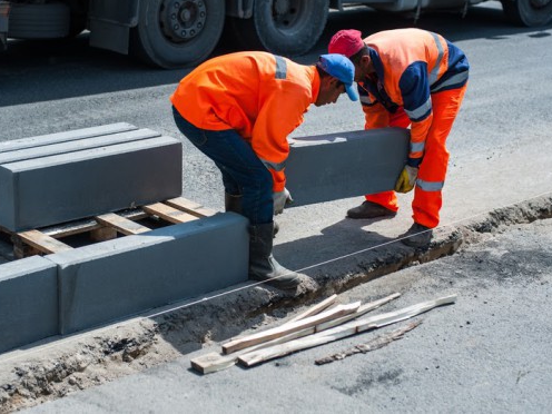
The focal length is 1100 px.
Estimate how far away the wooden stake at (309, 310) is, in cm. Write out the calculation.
Opposite edges: (286, 323), (337, 295)
True size ~ 32.5 cm
Size in pixels = sqrt((337 - 286)**2 + (323 - 295)**2) = 58 px
Distance = focal length * true size / size in pixels = 1100 * 32.5 / 58 = 616.4 cm
